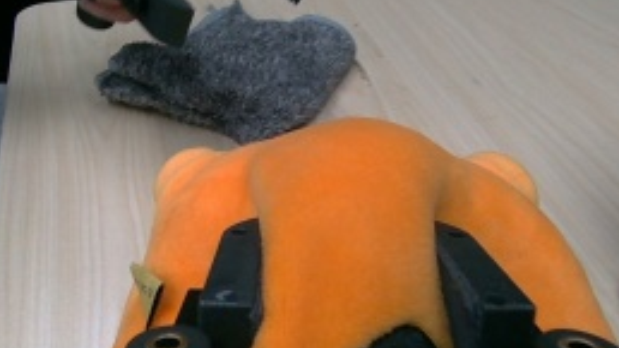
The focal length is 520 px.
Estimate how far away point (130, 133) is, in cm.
35.3
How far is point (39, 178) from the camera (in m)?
0.322
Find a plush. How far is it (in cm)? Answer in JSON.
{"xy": [349, 186], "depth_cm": 8.8}
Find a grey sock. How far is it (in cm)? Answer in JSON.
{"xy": [245, 82], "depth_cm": 34.3}
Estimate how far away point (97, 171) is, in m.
0.327
